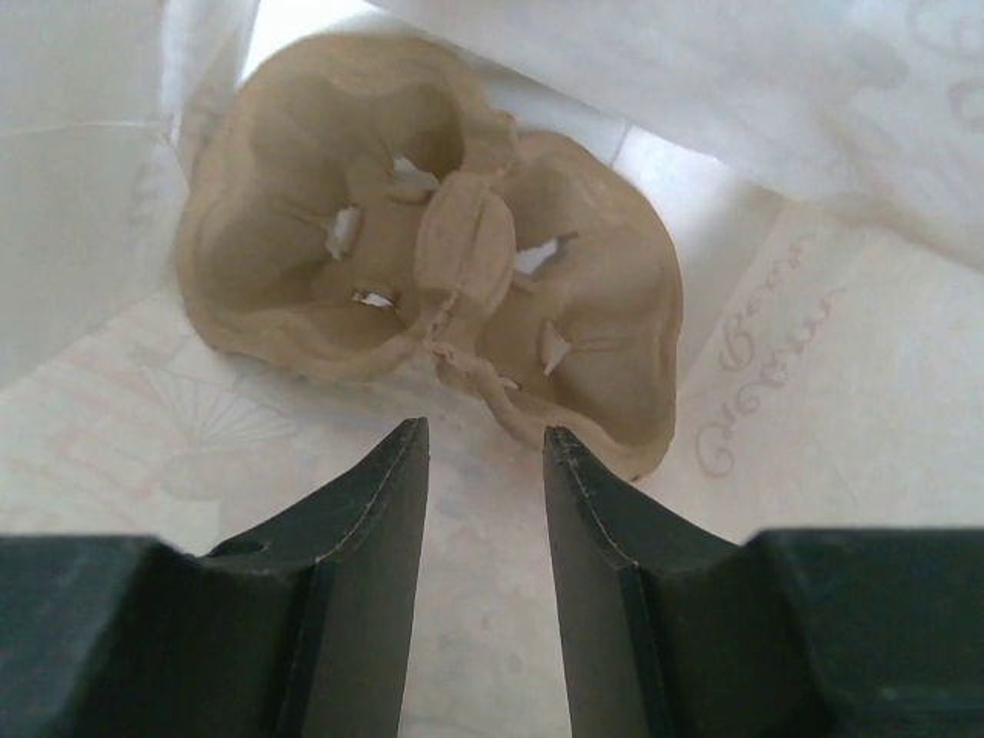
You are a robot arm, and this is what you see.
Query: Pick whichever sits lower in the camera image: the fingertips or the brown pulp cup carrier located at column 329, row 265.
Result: The fingertips
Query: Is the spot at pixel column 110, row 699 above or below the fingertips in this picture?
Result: Below
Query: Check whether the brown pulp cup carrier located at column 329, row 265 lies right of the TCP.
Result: No
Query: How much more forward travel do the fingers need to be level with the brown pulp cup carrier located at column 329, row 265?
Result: 3.7 cm
